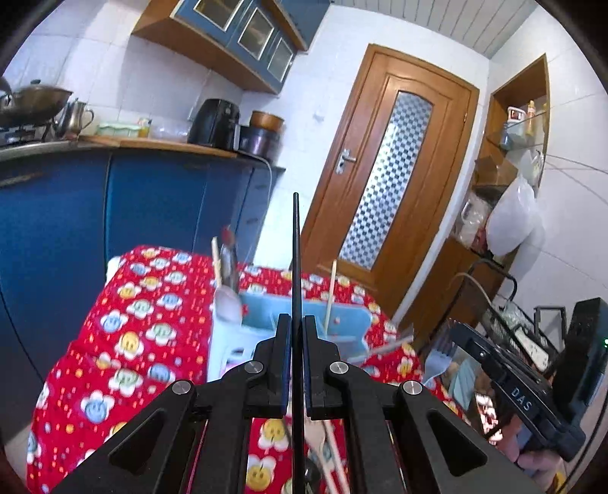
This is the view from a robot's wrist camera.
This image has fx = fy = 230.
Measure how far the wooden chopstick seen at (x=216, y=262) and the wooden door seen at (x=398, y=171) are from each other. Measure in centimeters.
147.7 cm
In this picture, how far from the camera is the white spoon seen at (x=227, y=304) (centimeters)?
18.4 cm
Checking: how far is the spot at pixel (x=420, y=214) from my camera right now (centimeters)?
139.0 cm
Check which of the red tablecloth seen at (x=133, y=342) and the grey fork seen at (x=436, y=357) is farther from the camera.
the red tablecloth
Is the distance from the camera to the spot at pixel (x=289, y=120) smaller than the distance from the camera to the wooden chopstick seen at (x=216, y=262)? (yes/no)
no
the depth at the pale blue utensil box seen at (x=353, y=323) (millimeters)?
303 mm
